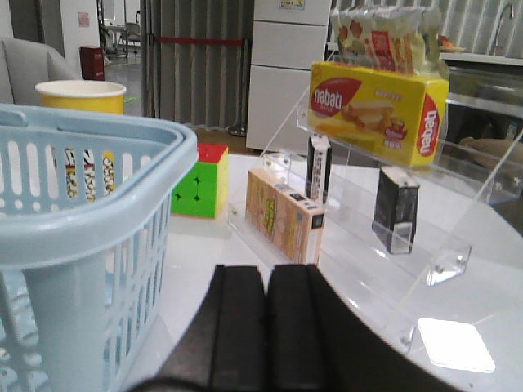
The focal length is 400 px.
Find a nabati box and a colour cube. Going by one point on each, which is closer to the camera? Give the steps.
Nabati box: pixel (380, 111), depth ≈ 46.9 cm
Colour cube: pixel (200, 181), depth ≈ 59.6 cm
Compare the depths: 46.9 < 59.6
Answer: nabati box
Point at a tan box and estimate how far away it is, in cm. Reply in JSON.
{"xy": [284, 214], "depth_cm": 50.3}
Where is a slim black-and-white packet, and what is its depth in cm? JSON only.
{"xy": [318, 167], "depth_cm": 49.6}
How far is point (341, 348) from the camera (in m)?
0.076
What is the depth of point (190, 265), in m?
0.500
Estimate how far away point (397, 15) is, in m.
0.467
